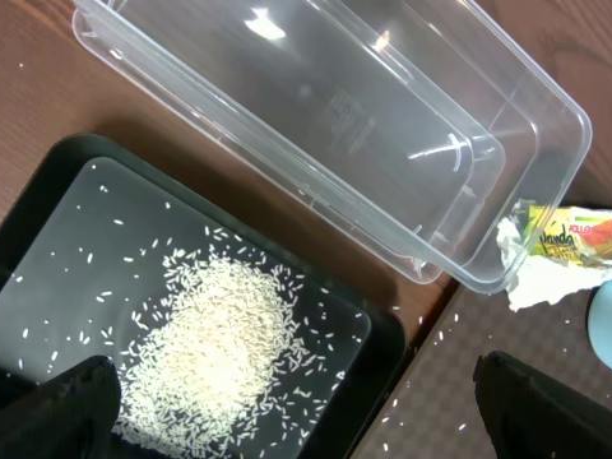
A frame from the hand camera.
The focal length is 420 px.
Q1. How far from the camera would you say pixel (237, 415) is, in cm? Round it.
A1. ~31 centimeters.

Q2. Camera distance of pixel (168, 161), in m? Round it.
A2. ~0.29 meters.

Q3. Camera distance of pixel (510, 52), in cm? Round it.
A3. ~25 centimeters.

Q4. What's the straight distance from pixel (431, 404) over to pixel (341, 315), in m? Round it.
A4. ~0.12 meters.

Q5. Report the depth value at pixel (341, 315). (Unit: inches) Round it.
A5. ~13 inches.

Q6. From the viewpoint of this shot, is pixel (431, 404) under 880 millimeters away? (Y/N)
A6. Y.

